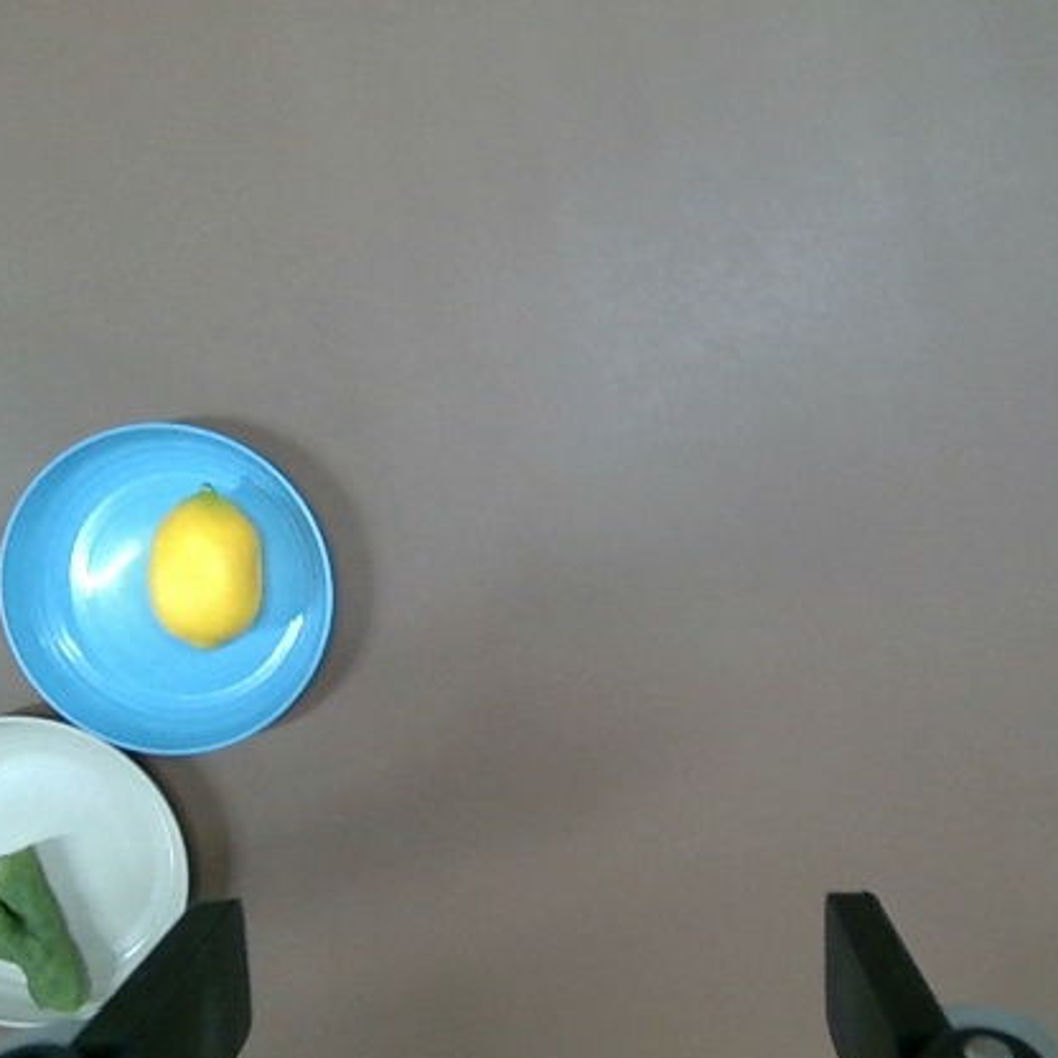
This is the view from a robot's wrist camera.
If this photo were flipped left-to-right, would the lemon appear to the right or left of the lettuce?
Answer: left
From the camera's view, which of the two is not the rightmost: the lemon or the lettuce?
Answer: the lettuce
Which half of the picture (right or left) would you mask so that the part of the blue plate seen at (92, 626) disappears?
Answer: left
